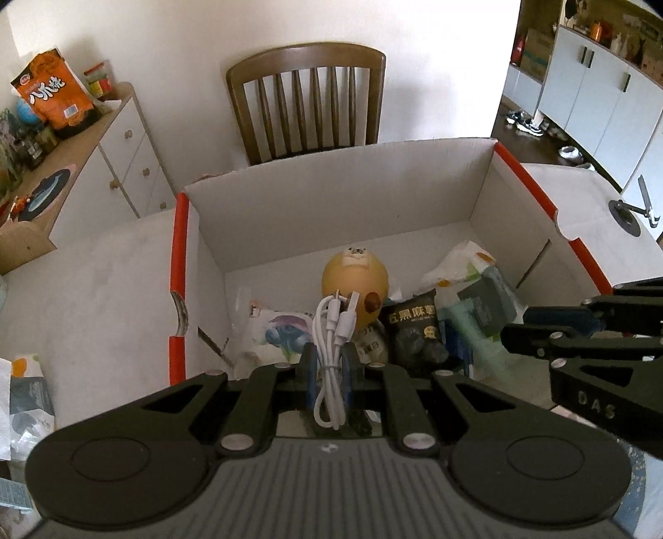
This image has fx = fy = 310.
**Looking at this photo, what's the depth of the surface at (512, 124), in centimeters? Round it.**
191

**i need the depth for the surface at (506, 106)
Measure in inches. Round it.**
81

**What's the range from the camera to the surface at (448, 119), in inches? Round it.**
40

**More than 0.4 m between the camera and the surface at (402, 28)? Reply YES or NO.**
YES.

